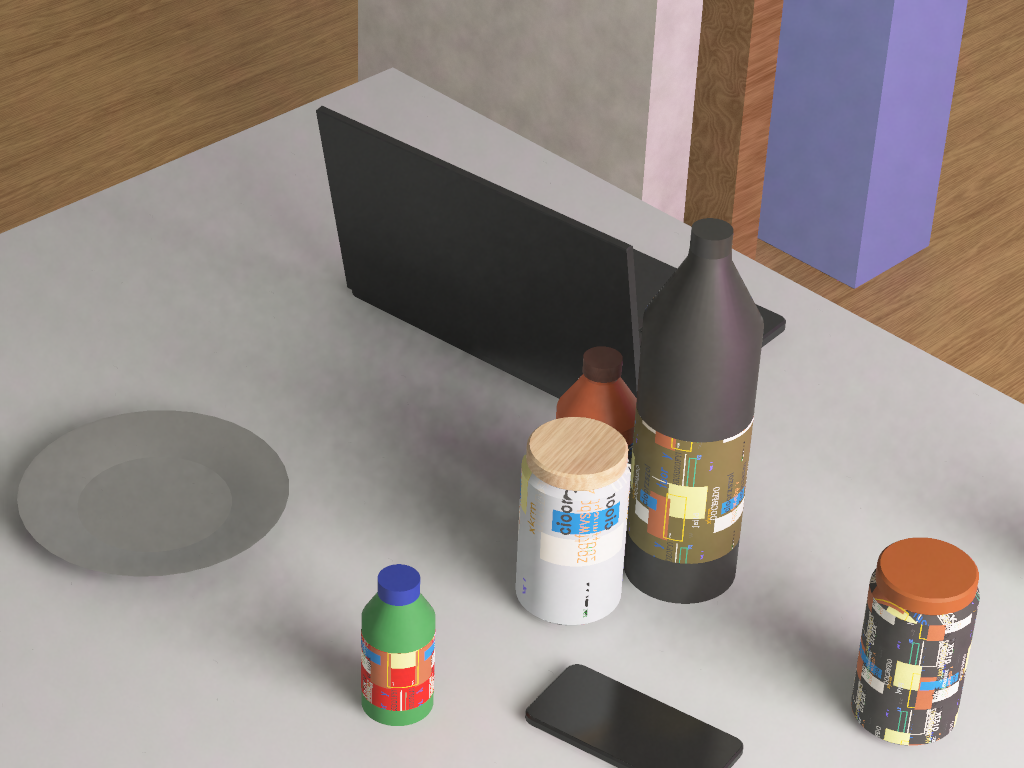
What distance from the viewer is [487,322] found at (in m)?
2.115

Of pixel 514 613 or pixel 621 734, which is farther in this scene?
pixel 514 613

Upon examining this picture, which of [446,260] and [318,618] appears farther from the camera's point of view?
[446,260]

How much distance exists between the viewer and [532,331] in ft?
6.819

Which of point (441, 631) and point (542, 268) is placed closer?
point (441, 631)

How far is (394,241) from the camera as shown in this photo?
2.133 meters

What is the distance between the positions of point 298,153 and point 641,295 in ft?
1.355

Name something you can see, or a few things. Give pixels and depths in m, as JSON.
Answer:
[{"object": "laptop", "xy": [485, 262], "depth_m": 2.062}]

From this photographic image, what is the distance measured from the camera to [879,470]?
80.70 inches

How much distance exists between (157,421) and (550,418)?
32.8 centimetres

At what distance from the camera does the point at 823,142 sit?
3690mm

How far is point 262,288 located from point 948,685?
0.782 m

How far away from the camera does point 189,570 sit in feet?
6.191

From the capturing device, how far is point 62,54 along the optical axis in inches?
168.78

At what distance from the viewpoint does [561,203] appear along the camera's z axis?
7.798 feet

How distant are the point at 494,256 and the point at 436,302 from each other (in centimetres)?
11.7

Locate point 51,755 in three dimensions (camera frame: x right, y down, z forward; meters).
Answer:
(-0.324, 0.261, 1.745)

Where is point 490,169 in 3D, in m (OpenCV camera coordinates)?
(-0.021, -0.210, 2.424)
